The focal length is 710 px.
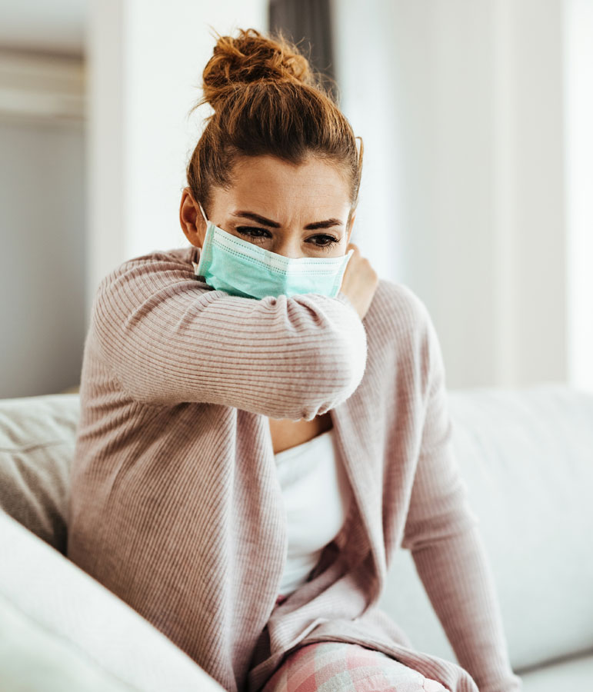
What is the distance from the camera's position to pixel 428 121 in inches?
120

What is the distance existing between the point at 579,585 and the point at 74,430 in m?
0.95

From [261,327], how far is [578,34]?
2289 millimetres

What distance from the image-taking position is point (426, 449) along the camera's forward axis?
1016 mm

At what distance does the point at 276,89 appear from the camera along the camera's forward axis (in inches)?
29.4

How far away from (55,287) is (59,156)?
0.91 m

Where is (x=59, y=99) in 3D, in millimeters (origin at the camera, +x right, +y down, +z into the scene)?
(-1563, -1626, 4707)

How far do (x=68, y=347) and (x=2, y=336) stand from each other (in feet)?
1.40

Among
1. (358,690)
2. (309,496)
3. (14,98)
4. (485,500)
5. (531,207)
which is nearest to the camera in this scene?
(358,690)

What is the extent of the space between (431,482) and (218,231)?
0.50 metres

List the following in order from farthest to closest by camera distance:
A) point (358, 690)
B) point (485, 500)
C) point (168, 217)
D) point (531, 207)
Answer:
1. point (531, 207)
2. point (168, 217)
3. point (485, 500)
4. point (358, 690)

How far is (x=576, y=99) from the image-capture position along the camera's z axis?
7.88 ft

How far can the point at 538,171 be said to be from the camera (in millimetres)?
2545

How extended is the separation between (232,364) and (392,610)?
0.73 meters

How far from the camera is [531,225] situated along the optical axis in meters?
2.59

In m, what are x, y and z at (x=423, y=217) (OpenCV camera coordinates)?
(0.55, -0.56, 3.10)

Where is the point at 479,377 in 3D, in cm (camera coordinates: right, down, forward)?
(73, 12, 286)

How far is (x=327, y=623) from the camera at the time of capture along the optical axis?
33.2 inches

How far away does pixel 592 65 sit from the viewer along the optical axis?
2340 mm

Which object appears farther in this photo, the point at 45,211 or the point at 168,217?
the point at 45,211

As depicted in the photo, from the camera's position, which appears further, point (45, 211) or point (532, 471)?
point (45, 211)

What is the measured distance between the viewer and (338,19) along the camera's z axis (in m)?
3.40

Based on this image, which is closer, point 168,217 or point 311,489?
point 311,489
